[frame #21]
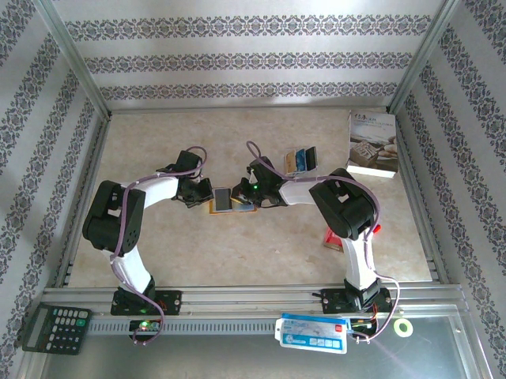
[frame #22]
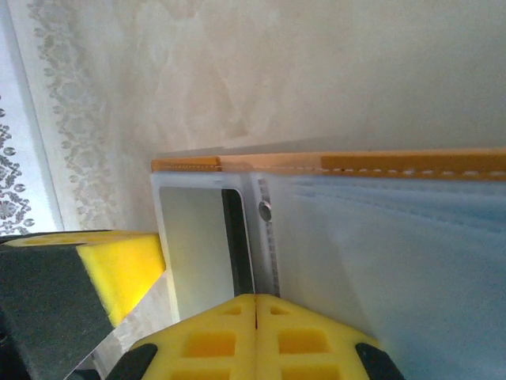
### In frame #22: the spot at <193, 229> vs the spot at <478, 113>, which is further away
the spot at <193, 229>

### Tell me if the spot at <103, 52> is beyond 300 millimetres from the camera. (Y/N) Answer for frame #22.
N

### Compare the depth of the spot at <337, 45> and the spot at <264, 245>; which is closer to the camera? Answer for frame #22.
the spot at <337, 45>

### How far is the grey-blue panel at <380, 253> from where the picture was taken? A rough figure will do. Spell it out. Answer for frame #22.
sixty-three millimetres

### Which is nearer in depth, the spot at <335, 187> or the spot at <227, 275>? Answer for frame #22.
the spot at <335, 187>

